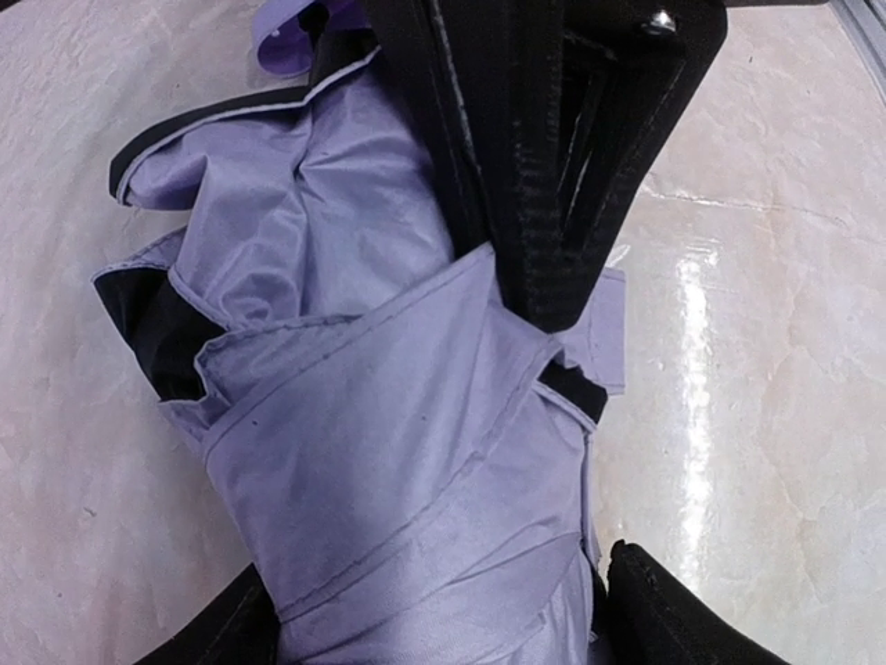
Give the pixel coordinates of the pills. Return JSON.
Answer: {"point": null}
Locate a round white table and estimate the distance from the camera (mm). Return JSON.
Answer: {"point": null, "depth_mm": null}
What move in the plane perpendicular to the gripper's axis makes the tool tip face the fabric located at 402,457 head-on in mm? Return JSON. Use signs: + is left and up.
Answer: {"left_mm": 7, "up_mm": 45}
